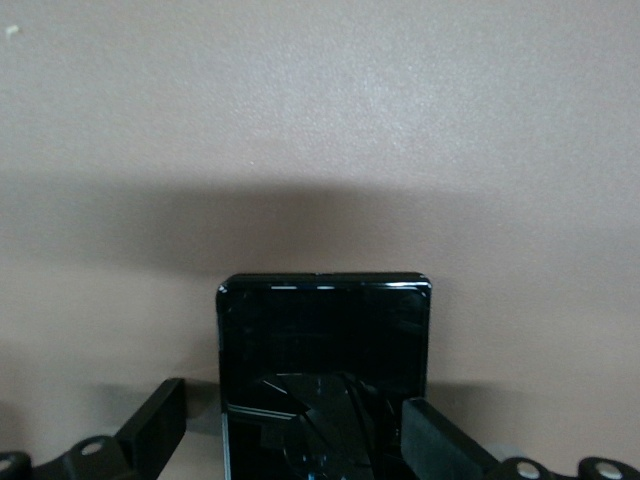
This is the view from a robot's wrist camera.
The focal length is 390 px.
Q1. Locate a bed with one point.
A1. Not in frame

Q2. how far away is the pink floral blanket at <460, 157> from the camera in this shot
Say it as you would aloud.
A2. Not in view

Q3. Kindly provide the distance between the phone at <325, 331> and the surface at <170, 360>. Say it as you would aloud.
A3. Six centimetres

